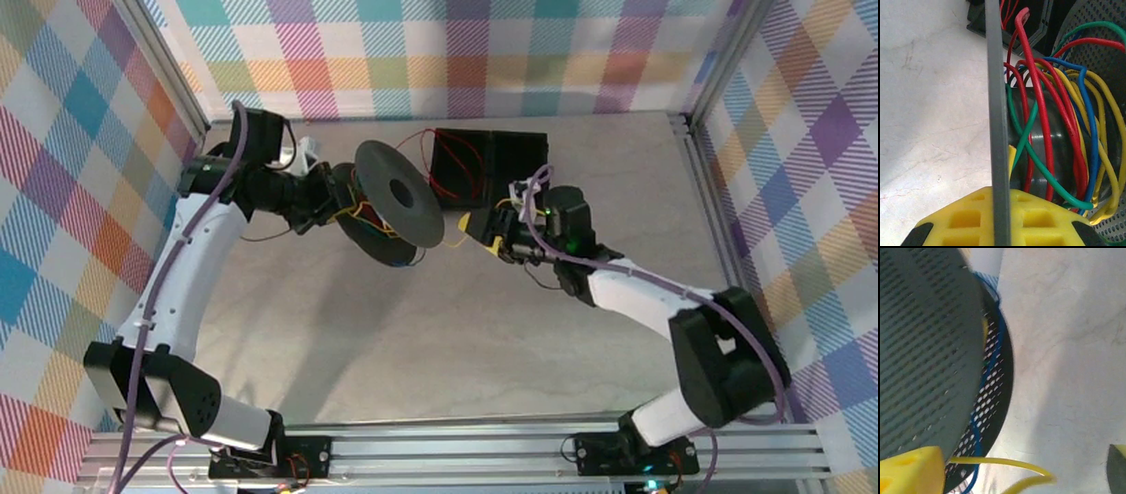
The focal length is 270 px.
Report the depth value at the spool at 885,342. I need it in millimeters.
139 mm
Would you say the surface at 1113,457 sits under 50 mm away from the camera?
No
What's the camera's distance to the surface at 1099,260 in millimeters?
332 mm
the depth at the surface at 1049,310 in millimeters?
432 mm
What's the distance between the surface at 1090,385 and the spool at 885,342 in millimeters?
244 mm
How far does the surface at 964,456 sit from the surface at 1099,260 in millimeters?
287 mm
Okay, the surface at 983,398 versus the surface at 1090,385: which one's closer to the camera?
The surface at 983,398
